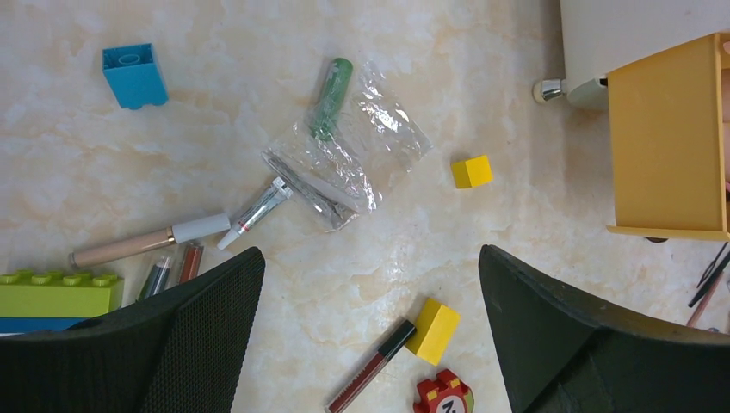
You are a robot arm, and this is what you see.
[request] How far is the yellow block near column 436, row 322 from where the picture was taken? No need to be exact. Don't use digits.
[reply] thirty-three centimetres
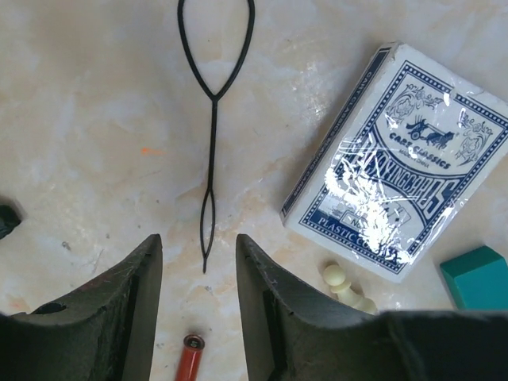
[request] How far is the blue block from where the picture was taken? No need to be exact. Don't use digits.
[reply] seventeen centimetres
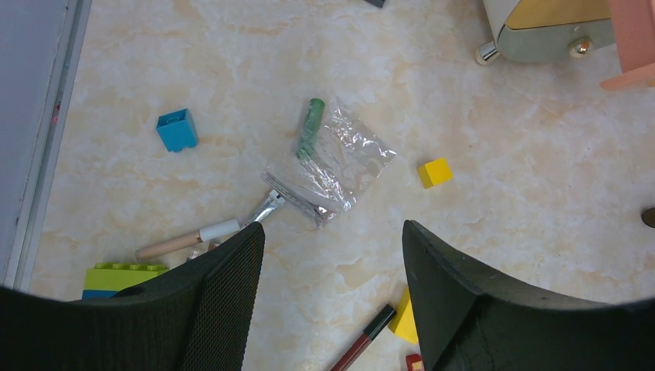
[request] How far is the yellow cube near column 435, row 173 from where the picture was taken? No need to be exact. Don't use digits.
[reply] thirty-six centimetres
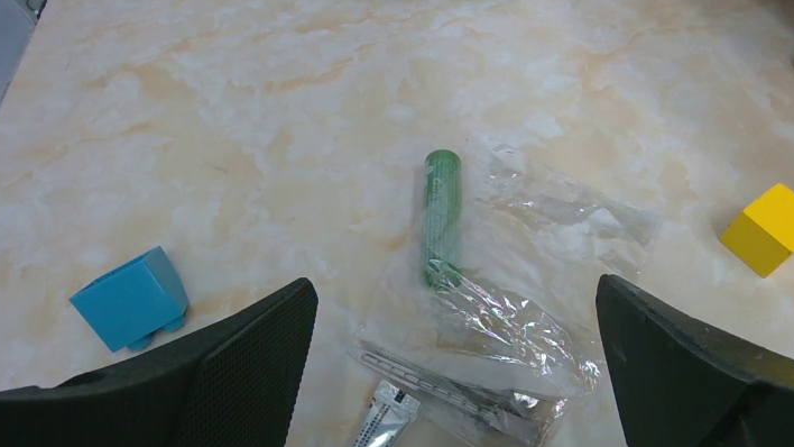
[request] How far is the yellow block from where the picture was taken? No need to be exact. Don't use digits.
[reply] twenty centimetres
